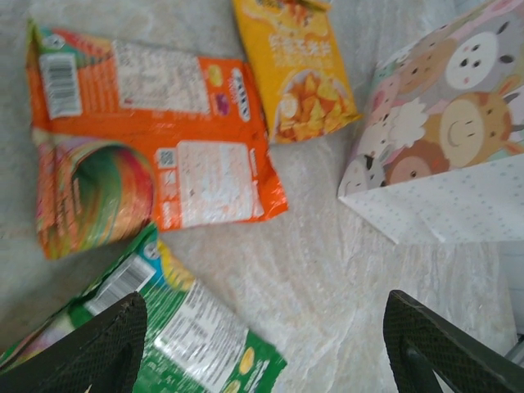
* **left or right from the gripper to the green packet @ column 199, row 348:** Left
* **the yellow packet @ column 288, row 37 along-axis offset from the jaw tips:** 26 centimetres
* **L/R of the yellow packet @ column 288, row 37 w.r.t. gripper:** Right
* **the bag @ column 150, row 133 L/R of the gripper:** Left
